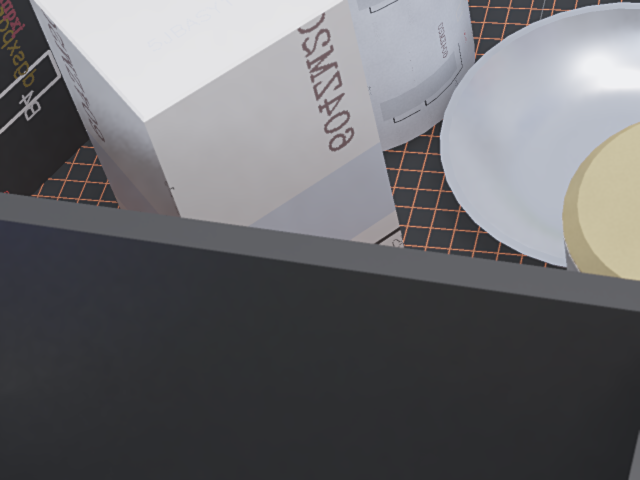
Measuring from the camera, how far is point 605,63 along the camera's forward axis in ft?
1.884

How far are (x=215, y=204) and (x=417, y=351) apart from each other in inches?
5.01

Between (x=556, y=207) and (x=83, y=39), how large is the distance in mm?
179

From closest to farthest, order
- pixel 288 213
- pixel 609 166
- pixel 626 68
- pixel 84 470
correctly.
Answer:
pixel 609 166 → pixel 84 470 → pixel 288 213 → pixel 626 68

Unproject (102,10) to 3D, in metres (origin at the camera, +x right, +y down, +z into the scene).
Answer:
(-0.061, -0.064, 0.457)

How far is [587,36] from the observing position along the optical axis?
57.4 centimetres

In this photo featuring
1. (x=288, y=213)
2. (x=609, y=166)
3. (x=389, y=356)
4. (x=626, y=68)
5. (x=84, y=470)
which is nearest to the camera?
(x=389, y=356)

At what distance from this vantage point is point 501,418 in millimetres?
363

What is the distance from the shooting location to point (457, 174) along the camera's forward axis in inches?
21.20

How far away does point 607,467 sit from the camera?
366mm

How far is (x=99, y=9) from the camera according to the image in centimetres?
45.7

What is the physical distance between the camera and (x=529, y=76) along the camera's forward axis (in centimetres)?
57.3

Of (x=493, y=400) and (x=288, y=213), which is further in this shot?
(x=288, y=213)

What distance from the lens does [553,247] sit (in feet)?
1.737

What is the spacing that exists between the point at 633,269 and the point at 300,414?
86mm

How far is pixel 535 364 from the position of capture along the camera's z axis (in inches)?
13.45

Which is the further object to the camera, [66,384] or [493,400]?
[66,384]

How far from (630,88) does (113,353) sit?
251 mm

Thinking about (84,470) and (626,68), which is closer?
(84,470)

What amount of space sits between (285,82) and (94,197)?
0.164m

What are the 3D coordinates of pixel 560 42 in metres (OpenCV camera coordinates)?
(0.085, -0.069, 0.574)

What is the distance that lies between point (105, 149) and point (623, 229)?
0.599 ft

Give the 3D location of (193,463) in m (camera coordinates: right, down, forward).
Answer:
(-0.033, 0.059, 0.430)
